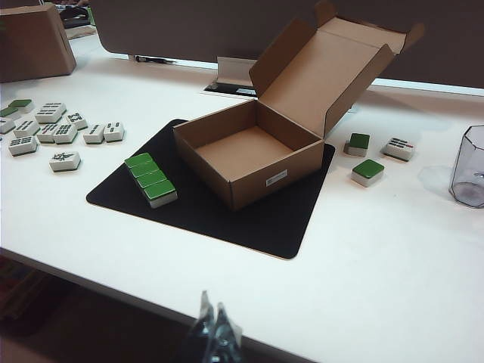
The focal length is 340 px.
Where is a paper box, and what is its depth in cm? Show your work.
Location: (251, 147)
Edges: (206, 183), (381, 28)
Size in the image = √((381 − 206)² + (183 − 28)²) = 234 px
Physical size ≈ 41.9 cm
Depth = focal length × physical size ÷ size in the image = 340 × 41.9 ÷ 234 = 60.9 cm
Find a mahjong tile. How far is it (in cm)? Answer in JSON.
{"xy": [68, 160], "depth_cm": 63.0}
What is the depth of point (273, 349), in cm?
37.2
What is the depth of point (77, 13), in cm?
142.3
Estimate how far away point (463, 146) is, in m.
0.48
